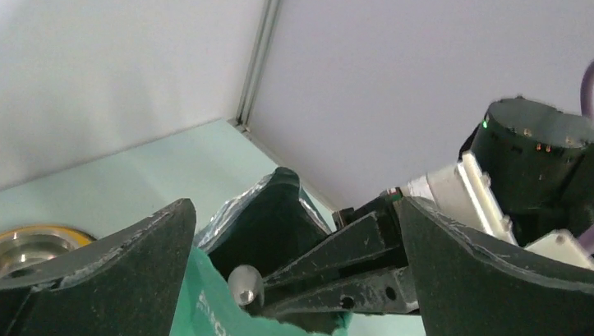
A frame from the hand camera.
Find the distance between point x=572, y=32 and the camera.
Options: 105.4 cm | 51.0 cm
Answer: 51.0 cm
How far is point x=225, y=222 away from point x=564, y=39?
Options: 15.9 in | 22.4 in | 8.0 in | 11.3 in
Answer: 22.4 in
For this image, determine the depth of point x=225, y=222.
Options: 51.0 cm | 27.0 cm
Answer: 27.0 cm
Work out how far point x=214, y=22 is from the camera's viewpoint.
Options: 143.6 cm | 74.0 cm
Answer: 74.0 cm
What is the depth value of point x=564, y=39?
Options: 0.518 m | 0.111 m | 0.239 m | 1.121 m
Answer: 0.518 m
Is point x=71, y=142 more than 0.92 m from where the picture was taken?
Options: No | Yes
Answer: No
